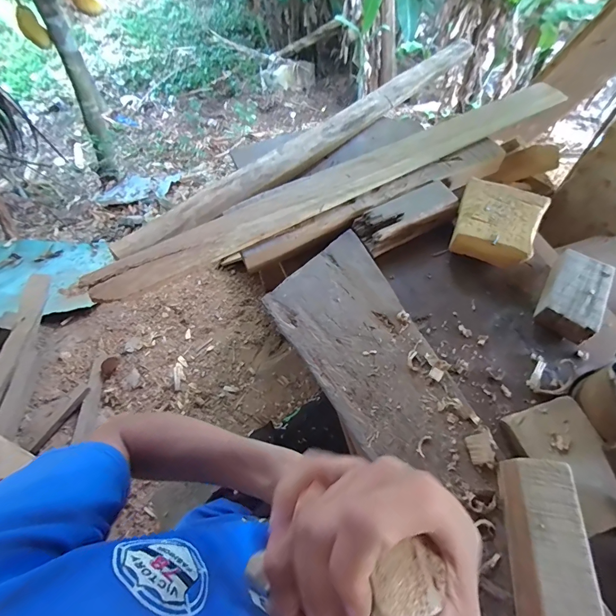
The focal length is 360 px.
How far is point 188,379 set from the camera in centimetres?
125.2

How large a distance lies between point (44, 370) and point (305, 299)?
50.61 inches

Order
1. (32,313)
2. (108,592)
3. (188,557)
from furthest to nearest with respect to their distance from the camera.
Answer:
(32,313) → (188,557) → (108,592)

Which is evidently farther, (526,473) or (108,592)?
(526,473)

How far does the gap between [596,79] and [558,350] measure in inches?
25.21

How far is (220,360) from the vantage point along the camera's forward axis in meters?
1.288

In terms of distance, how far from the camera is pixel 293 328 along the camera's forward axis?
1.471 feet

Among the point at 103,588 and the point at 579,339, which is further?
the point at 579,339

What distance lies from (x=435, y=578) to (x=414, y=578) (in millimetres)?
11

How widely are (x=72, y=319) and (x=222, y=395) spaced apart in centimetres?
80.6

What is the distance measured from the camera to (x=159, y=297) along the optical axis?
1.542m

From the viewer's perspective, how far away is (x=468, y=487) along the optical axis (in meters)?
0.354

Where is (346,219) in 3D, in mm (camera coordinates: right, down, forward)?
(57, -130, 523)

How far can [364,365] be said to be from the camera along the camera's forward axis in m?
0.421

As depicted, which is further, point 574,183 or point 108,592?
point 574,183

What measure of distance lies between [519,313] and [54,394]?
1411mm

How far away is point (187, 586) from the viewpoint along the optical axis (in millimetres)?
221

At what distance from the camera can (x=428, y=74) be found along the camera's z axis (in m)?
0.741

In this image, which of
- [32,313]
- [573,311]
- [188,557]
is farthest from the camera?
[32,313]

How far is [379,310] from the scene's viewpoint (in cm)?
45.6

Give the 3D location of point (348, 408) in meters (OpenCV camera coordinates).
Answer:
(0.045, 0.112, 0.399)

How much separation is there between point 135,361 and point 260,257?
101.3cm

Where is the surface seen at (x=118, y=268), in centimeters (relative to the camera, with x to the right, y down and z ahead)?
(-25.0, -5.2, 47.1)
